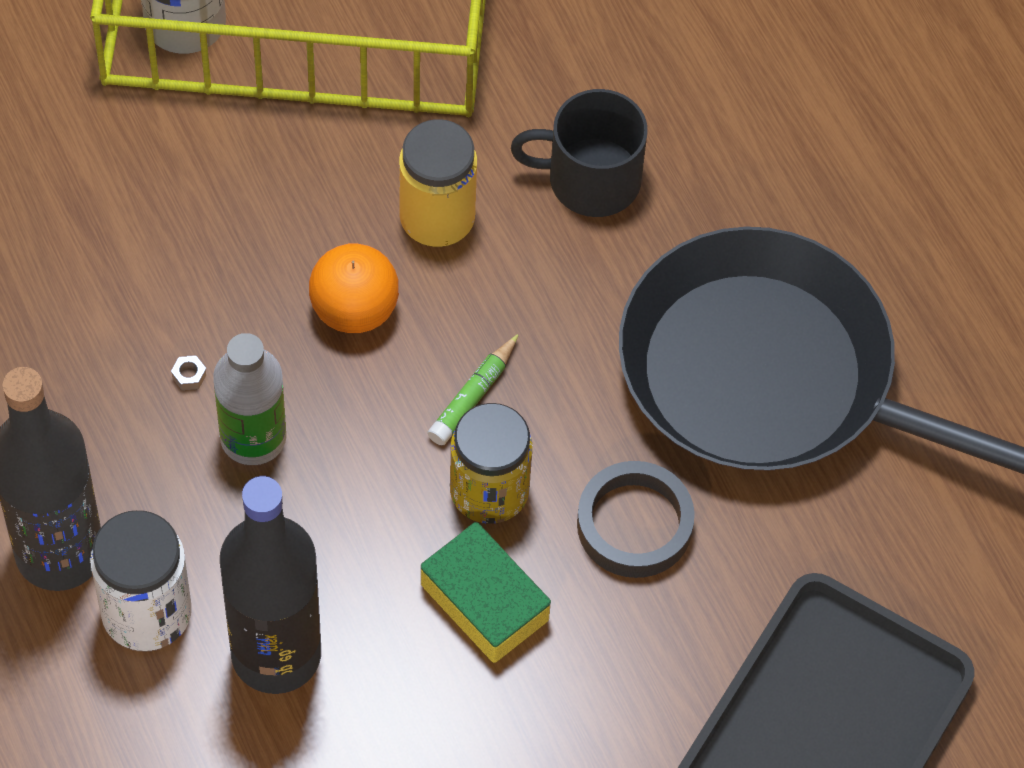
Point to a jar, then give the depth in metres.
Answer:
[490,463], 2.692 metres

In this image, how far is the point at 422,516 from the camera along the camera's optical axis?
278.4cm

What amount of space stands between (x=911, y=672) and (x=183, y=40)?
2.890ft

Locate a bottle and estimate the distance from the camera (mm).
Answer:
[271, 594], 2534 mm

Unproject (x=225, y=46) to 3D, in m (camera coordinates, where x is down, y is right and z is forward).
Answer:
(-0.311, -0.264, 3.002)

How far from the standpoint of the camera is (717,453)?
9.237 feet

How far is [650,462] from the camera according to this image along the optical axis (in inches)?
110.79

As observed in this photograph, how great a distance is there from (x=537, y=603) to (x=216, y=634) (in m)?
0.271

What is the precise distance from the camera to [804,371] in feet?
9.369

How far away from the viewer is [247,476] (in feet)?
9.175

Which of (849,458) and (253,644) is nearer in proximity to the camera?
(253,644)

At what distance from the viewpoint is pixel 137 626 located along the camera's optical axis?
2.667 m

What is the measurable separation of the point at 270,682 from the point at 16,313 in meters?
0.429

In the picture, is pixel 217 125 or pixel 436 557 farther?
pixel 217 125

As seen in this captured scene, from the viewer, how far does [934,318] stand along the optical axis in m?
2.889

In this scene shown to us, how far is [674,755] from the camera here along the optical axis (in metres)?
2.688

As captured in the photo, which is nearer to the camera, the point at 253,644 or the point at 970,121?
the point at 253,644

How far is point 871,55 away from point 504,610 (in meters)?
0.676

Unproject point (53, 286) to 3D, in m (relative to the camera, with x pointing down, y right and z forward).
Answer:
(-0.086, -0.405, 2.878)
